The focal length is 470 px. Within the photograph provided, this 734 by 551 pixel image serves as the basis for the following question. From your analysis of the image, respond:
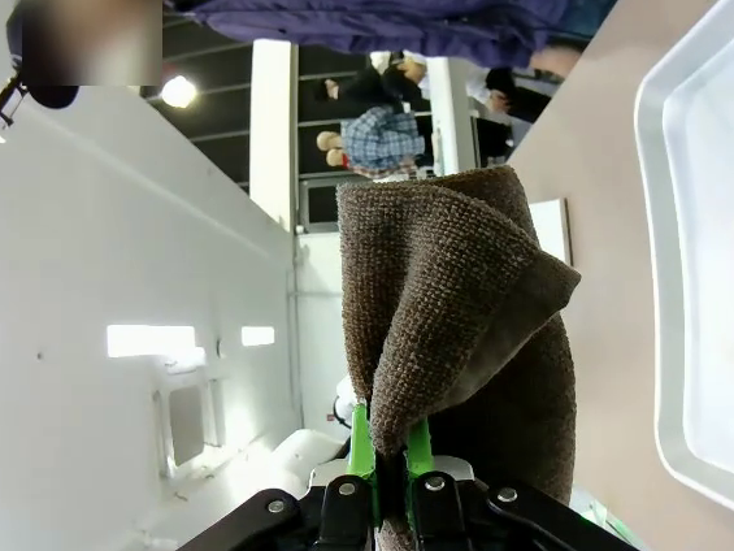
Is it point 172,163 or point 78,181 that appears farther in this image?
point 172,163

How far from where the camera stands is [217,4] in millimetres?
584

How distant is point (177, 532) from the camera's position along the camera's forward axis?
8.415ft

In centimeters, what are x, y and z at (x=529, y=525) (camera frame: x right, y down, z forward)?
(3.3, 5.0, 8.3)

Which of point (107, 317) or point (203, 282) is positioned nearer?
point (107, 317)

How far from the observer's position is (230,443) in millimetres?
3655

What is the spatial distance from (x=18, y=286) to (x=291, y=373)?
4225mm

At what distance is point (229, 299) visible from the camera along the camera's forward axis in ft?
13.186

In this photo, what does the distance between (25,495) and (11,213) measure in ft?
3.821

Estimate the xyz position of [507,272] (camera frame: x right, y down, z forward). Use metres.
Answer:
(0.036, -0.001, 0.118)

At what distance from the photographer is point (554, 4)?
1.792ft

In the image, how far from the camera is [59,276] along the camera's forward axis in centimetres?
189.0

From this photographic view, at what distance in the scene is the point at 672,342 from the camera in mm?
362

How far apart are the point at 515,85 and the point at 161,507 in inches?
131.27

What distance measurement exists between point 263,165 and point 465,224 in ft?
19.118

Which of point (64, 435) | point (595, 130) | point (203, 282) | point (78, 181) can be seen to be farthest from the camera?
point (203, 282)

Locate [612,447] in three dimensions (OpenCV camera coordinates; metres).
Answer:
(0.309, 0.215, 0.516)

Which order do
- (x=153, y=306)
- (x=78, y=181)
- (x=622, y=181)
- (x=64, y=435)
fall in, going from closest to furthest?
(x=622, y=181), (x=64, y=435), (x=78, y=181), (x=153, y=306)

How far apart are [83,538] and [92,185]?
1.778m

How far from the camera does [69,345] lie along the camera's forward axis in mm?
1925

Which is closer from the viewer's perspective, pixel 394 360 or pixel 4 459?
pixel 394 360

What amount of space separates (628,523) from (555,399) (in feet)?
1.534

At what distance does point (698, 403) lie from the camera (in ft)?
1.086
